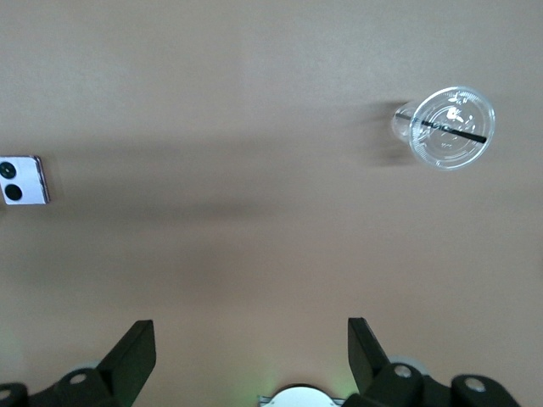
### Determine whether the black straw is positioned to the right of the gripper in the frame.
Yes

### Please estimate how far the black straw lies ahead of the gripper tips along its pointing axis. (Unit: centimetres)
19.1 cm

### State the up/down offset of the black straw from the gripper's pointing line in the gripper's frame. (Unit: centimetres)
Up: 10.7 cm

